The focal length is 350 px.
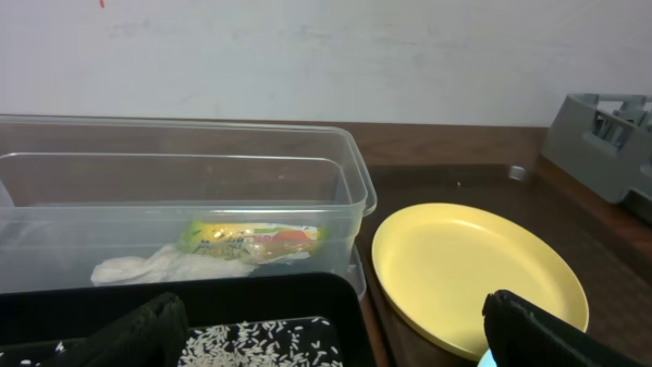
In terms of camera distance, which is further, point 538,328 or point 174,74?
point 174,74

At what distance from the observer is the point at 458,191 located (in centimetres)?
44.9

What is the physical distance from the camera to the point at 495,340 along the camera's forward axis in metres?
0.088

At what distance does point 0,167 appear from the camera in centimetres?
30.9

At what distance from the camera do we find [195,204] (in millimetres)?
373

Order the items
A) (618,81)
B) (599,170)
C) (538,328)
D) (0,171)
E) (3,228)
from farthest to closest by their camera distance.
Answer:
1. (618,81)
2. (599,170)
3. (0,171)
4. (3,228)
5. (538,328)

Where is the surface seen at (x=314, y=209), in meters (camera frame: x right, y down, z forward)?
(-0.008, 0.017, 0.237)

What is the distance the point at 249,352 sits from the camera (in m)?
0.246

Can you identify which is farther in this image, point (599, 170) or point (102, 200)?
point (599, 170)

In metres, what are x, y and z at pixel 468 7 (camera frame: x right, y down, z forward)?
(0.220, -0.272, 0.538)

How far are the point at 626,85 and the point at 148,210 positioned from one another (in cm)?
82.3

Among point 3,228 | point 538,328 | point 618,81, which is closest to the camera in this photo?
point 538,328

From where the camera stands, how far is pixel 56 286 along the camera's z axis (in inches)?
11.00

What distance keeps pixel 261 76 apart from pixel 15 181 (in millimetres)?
336

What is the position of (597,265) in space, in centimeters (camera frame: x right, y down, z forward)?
(27.7, 8.3, 35.2)

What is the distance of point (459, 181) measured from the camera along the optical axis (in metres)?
0.470

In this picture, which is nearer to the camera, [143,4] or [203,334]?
[203,334]

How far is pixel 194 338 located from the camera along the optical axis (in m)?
0.252

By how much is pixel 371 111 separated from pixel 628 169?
366mm

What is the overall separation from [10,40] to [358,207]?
1.814 feet

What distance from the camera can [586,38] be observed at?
0.589 meters

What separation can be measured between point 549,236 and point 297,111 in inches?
15.82

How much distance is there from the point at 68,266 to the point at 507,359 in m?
0.293
